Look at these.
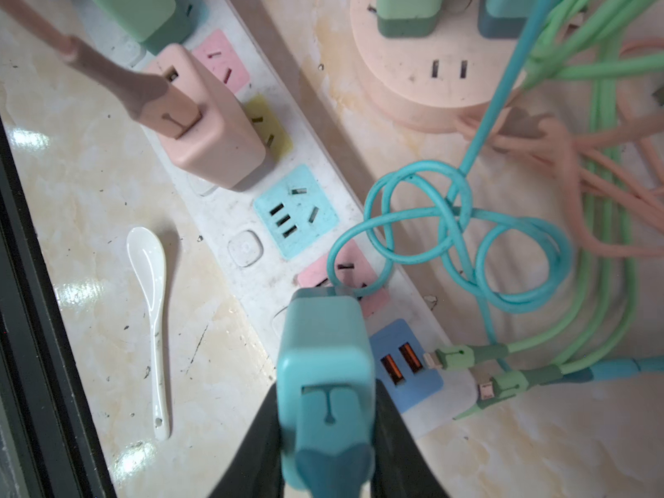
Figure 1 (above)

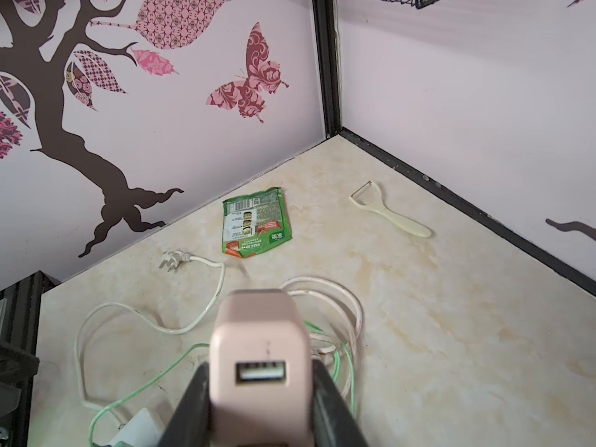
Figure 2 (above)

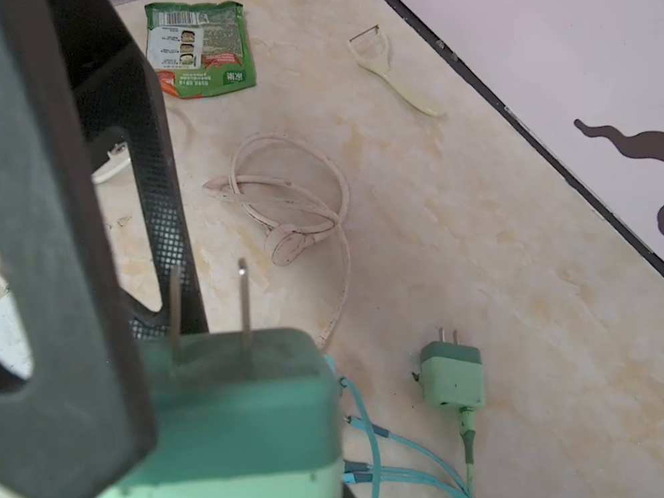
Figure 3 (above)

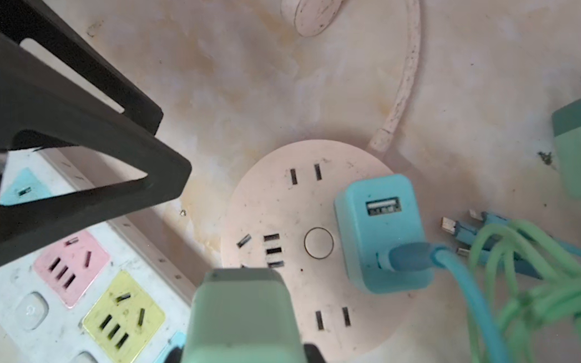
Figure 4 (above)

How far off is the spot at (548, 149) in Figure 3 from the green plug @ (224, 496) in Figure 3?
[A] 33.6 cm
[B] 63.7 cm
[B]
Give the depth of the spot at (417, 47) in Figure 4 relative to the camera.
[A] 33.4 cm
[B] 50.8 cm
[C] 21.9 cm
[C]
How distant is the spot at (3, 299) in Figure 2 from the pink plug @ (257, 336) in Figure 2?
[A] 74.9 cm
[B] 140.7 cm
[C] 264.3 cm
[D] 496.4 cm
[A]
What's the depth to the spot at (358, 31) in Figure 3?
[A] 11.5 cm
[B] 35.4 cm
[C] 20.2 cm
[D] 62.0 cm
[D]
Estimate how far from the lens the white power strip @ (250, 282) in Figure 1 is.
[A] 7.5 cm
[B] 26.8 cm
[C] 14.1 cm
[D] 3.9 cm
[C]
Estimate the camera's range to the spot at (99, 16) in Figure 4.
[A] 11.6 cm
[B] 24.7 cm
[B]
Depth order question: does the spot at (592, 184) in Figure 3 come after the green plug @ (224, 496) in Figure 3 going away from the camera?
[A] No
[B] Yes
[B]
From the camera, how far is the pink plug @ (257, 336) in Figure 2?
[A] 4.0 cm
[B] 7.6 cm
[B]
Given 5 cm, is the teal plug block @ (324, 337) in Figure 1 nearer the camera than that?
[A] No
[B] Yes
[A]
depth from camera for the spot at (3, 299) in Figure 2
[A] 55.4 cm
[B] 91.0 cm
[A]
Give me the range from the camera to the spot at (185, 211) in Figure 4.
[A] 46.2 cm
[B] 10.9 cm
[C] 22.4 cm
[C]
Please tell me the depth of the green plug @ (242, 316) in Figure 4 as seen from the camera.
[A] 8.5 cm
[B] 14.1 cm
[A]
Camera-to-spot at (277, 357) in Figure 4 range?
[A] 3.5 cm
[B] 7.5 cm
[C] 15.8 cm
[B]
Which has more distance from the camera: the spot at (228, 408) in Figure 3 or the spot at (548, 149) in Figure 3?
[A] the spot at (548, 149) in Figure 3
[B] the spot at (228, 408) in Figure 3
[A]
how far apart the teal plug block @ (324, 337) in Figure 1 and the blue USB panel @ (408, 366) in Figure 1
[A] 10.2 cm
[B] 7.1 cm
[B]
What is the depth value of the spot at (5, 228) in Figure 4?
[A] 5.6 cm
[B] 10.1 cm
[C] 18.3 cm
[B]
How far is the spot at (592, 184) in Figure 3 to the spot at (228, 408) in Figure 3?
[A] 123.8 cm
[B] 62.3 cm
[B]
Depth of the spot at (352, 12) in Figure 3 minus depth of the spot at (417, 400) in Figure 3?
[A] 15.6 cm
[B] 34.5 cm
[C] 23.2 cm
[C]
